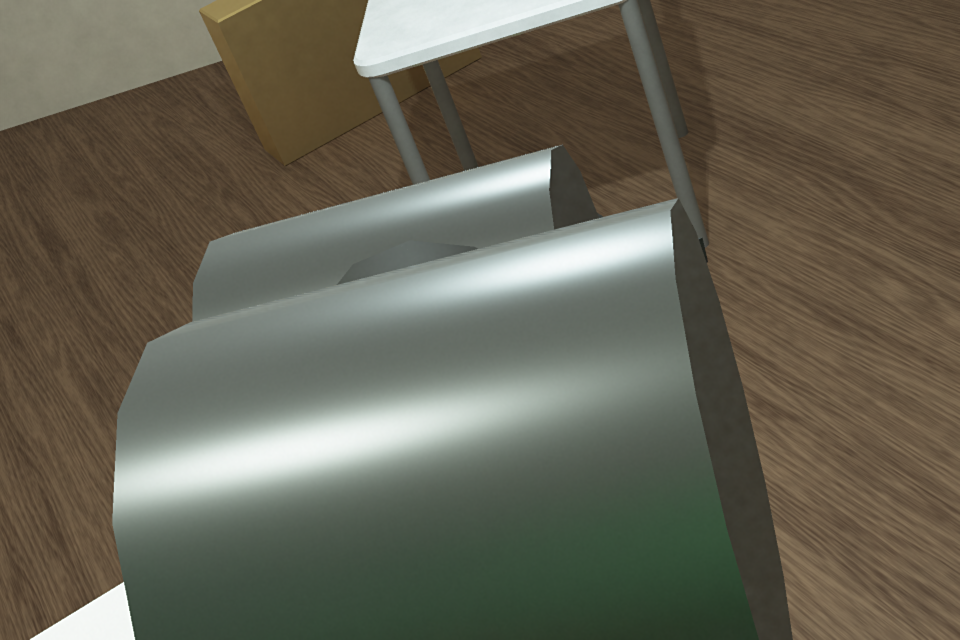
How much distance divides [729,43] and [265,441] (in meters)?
2.702

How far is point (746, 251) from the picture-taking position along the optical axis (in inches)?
87.54

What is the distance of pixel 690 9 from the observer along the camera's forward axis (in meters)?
3.012

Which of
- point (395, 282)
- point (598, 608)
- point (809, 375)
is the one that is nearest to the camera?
point (598, 608)

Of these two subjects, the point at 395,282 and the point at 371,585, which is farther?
the point at 395,282

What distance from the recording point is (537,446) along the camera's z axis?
0.708 feet

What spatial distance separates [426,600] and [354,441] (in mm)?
27

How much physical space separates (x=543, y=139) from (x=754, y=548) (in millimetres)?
2546

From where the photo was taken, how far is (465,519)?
0.218m

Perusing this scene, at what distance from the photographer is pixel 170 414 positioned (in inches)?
9.42

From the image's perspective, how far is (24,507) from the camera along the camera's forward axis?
2320 millimetres

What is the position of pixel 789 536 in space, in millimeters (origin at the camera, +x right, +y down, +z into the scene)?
(365, 256, 1712)

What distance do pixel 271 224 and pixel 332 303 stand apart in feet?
0.482

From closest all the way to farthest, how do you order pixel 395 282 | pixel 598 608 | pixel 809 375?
pixel 598 608 < pixel 395 282 < pixel 809 375

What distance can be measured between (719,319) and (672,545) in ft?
0.252

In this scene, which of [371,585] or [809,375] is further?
[809,375]

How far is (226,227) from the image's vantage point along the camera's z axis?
9.544ft

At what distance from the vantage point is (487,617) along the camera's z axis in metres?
0.220

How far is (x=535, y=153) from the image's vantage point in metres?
0.373

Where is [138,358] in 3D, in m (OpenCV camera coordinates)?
(-0.610, 0.069, 2.592)

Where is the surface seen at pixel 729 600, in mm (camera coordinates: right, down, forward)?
(37, 41, 213)

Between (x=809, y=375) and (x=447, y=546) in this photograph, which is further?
(x=809, y=375)

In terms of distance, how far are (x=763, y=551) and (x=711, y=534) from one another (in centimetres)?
4.9
